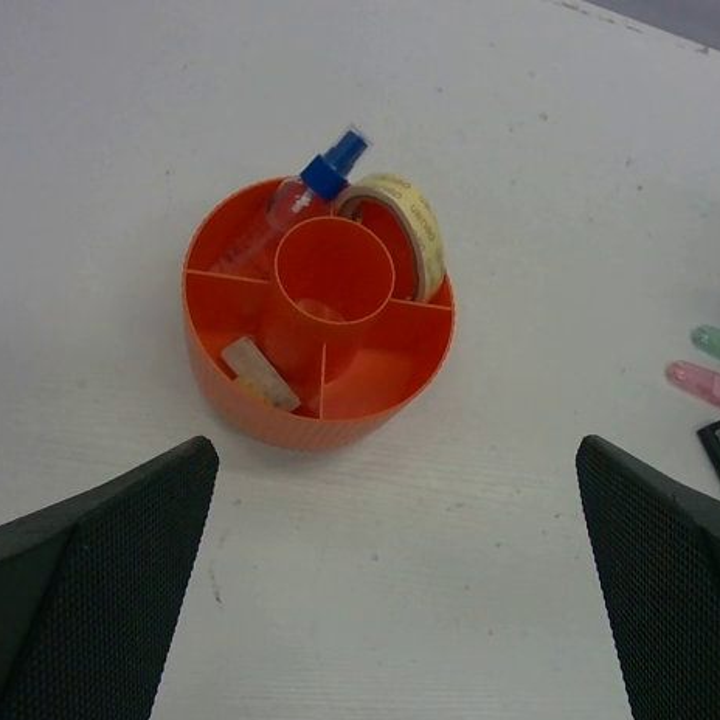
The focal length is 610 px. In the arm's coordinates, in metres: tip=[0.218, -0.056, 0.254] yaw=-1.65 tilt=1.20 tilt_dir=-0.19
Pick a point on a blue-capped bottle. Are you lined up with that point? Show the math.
Blue-capped bottle: at (304, 197)
Going straight down, the gripper lands at: (295, 546)
Gap right in the picture ≈ -0.016 m
Gap up in the picture ≈ 0.176 m
Picture right, in the arm's axes = (cos(yaw), sin(yaw)) = (cos(-1.65), sin(-1.65)) = (-0.079, -0.997)
Picture up, in the arm's axes = (-sin(yaw), cos(yaw)) = (0.997, -0.079)
Move = gap right · picture right + gap up · picture up = -0.016 · (-0.079, -0.997) + 0.176 · (0.997, -0.079) = (0.177, 0.002) m
Target = tip + move = (0.218, -0.056) + (0.177, 0.002) = (0.395, -0.054) m
Distance to move = √(0.177² + 0.002²) = 0.177 m
Lined up (within 0.02 m)? 0.177 ≥ 0.02, so no
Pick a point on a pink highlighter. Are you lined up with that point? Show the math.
Pink highlighter: at (703, 384)
Going straight down, the gripper lands at: (295, 546)
Gap right in the picture ≈ 0.320 m
Gap up in the picture ≈ 0.132 m
Picture right, in the arm's axes = (cos(yaw), sin(yaw)) = (cos(-1.65), sin(-1.65)) = (-0.079, -0.997)
Picture up, in the arm's axes = (-sin(yaw), cos(yaw)) = (0.997, -0.079)
Move = gap right · picture right + gap up · picture up = 0.320 · (-0.079, -0.997) + 0.132 · (0.997, -0.079) = (0.106, -0.329) m
Target = tip + move = (0.218, -0.056) + (0.106, -0.329) = (0.324, -0.385) m
Distance to move = √(0.106² + (-0.329)²) = 0.346 m
Lined up (within 0.02 m)? 0.346 ≥ 0.02, so no
